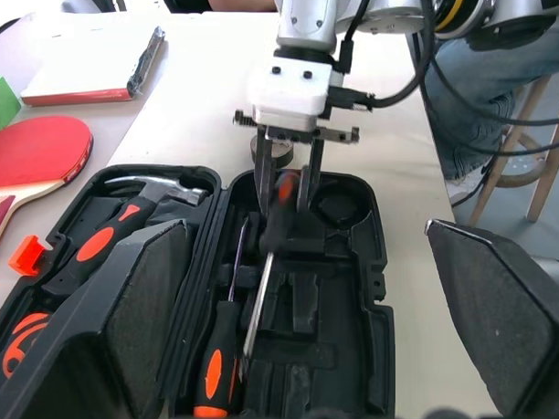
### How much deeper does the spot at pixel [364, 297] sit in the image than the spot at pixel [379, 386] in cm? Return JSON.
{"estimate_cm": 4.1}

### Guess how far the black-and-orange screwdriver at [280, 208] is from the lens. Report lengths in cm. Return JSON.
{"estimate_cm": 30.1}

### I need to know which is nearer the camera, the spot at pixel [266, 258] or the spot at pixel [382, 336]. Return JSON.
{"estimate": "spot at pixel [382, 336]"}

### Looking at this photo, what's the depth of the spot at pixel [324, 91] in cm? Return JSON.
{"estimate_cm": 21.8}

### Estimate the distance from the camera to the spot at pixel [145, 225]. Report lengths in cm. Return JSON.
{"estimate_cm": 32.1}

